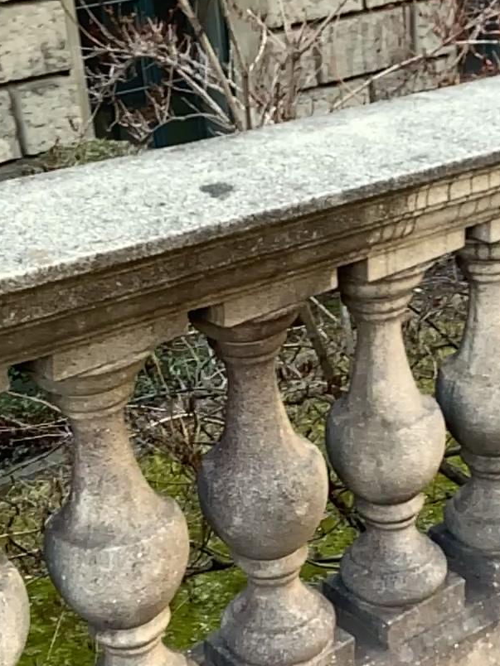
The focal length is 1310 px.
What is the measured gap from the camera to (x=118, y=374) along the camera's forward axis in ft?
5.71

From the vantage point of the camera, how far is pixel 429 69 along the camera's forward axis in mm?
2834

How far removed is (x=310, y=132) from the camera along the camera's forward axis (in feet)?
6.23

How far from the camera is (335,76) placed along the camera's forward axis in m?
2.82

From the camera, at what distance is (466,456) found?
230cm

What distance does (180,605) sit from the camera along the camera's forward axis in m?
2.53

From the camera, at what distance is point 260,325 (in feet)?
6.16

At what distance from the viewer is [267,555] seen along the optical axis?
201 cm

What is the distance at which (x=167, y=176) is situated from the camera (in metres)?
1.68
